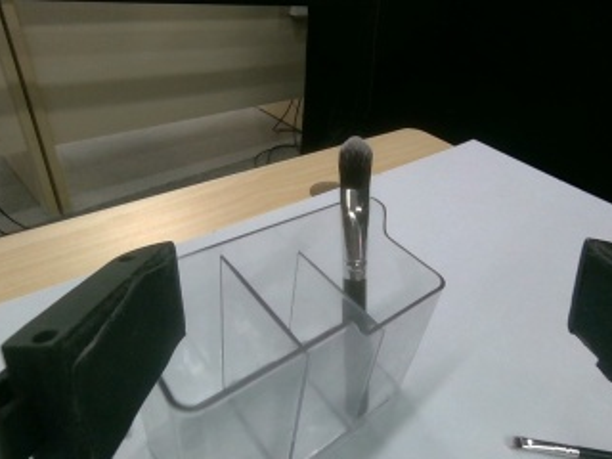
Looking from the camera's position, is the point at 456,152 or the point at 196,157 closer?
the point at 456,152

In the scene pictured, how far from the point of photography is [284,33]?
1570mm

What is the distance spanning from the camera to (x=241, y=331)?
0.547ft

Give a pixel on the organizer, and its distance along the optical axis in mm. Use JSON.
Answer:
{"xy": [412, 316], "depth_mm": 178}

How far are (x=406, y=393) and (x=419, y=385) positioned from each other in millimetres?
11

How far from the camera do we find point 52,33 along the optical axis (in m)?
1.121

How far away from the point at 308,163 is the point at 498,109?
29.19 inches

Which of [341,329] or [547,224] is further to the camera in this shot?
[547,224]

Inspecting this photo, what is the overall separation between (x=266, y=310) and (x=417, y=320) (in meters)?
0.075

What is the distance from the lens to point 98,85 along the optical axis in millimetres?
1255

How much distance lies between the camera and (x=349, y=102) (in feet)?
4.590

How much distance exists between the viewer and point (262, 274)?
18.8cm

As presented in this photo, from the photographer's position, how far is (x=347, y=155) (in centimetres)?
19.6

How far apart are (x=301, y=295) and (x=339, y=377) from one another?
5.1cm

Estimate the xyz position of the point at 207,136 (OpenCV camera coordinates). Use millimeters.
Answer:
(-423, -402, 1833)

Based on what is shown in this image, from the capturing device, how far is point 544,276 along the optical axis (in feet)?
1.095

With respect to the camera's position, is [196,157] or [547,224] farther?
[196,157]

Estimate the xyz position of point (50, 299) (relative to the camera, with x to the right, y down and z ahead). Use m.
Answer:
(-0.155, 0.043, 0.264)
